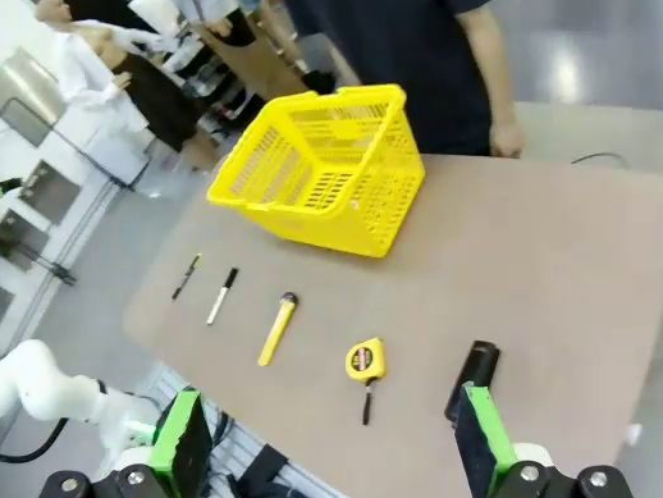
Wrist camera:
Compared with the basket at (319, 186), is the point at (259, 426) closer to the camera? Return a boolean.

True

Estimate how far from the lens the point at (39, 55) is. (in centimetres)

Roughly 308.4 cm.

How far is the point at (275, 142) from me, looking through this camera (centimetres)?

Roughly 91.1 cm.

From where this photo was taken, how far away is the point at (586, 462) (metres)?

Roughly 0.440 m.

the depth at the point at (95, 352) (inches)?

Roughly 104.3 in.

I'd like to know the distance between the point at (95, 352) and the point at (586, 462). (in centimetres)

Roughly 287.1 cm.

